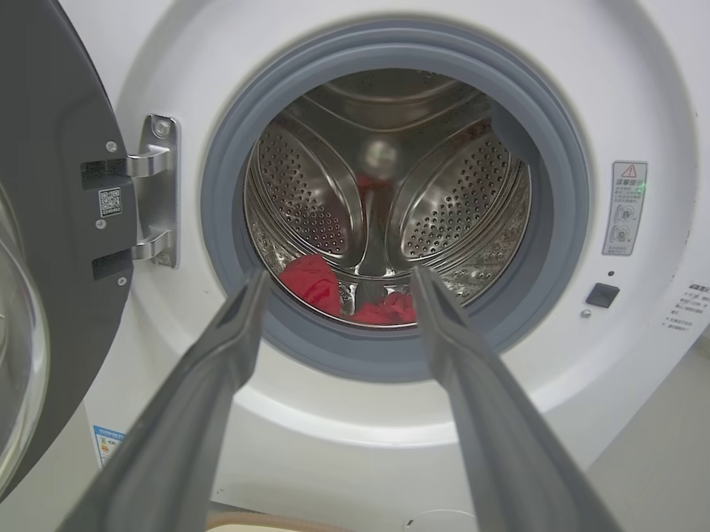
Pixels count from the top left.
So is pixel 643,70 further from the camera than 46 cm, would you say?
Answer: no
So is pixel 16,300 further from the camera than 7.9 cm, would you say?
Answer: yes
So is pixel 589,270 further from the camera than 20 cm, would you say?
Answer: yes
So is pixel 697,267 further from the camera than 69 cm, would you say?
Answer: no
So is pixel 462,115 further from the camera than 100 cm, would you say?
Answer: no
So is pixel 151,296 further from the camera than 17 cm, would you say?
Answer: yes
